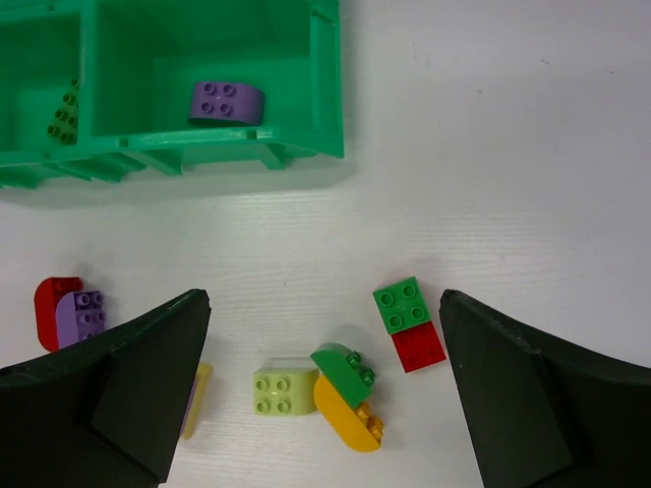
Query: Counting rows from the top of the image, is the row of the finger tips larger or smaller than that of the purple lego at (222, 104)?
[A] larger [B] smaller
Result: A
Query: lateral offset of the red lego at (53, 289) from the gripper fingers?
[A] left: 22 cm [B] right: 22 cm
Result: A
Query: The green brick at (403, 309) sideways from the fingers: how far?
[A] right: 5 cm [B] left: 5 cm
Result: A
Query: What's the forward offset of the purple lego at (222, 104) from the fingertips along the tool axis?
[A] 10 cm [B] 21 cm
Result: B
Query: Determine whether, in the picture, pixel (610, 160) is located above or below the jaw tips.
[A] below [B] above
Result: B
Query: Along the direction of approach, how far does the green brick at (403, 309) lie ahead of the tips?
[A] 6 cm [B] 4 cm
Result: A
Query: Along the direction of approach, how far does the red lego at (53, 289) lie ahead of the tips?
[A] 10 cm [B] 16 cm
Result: A
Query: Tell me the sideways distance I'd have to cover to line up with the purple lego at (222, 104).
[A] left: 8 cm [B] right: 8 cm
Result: A
